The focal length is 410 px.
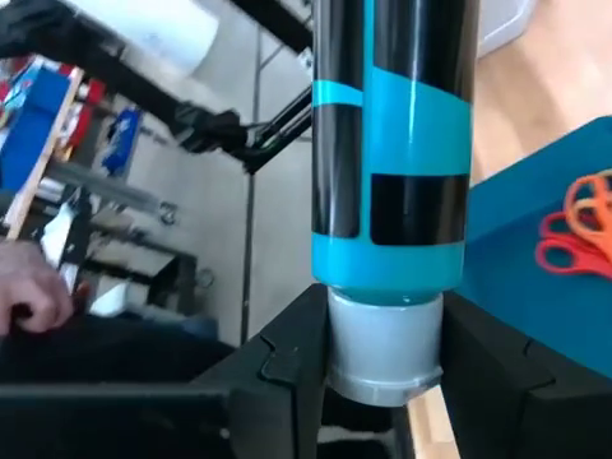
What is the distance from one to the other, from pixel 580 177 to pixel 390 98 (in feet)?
1.082

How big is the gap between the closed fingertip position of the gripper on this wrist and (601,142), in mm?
293

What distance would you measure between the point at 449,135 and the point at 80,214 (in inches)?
95.63

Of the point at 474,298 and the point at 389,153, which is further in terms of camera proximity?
the point at 474,298

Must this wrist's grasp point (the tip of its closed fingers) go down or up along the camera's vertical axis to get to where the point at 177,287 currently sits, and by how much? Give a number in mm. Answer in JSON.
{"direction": "down", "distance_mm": 314}

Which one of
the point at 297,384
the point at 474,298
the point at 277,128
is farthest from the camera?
the point at 277,128

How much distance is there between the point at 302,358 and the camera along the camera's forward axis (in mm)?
68

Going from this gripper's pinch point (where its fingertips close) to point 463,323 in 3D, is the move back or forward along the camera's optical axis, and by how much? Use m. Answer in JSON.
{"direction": "back", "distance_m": 0.029}

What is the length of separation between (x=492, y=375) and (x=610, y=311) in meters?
0.310

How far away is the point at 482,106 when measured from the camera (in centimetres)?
45.9

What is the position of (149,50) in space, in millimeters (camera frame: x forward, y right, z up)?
(4144, -1501, 1736)

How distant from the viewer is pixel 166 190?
3.982 meters

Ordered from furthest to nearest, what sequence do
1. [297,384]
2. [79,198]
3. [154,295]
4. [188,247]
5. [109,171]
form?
[109,171], [188,247], [154,295], [79,198], [297,384]

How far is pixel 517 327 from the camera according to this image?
1.134ft

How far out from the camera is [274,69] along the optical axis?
3104 millimetres

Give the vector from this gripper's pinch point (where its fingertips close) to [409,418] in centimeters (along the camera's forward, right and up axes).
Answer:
(28.8, 8.2, -16.6)

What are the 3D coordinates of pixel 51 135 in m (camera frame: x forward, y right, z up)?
(3.140, -1.824, 0.676)

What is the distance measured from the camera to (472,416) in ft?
0.241

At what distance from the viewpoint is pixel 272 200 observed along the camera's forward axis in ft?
8.315

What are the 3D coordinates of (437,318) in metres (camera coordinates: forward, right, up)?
(0.086, 0.028, -0.019)

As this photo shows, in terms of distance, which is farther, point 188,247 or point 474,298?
point 188,247

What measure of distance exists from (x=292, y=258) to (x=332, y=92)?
207.9 centimetres

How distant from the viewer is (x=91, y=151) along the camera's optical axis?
3938mm

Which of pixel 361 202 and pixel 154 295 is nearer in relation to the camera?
pixel 361 202

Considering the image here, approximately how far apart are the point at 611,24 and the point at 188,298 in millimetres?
2331

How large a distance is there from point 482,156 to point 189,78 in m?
4.740

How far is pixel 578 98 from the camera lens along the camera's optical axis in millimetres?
374
